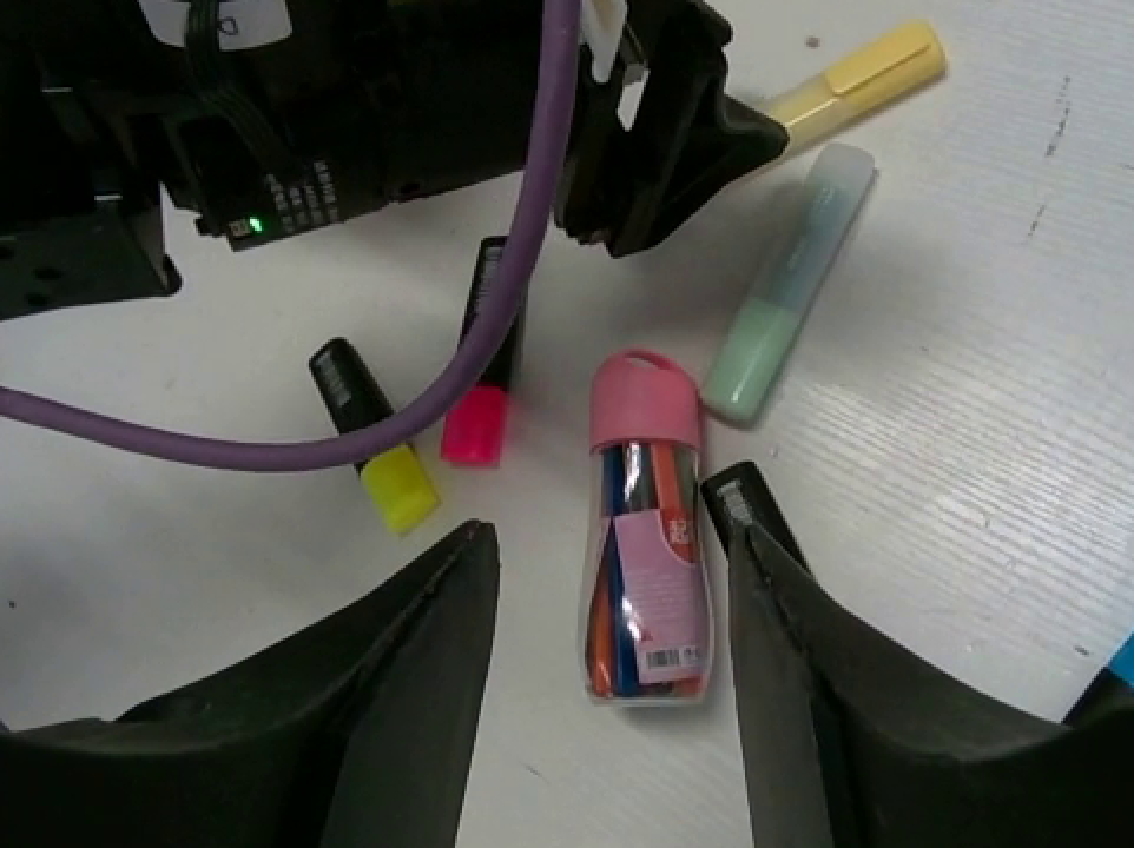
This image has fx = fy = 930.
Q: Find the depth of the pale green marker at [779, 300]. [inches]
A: approx. 14.1 inches
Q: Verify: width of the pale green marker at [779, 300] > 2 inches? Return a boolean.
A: false
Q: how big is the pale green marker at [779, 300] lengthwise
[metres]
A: approx. 0.119 metres
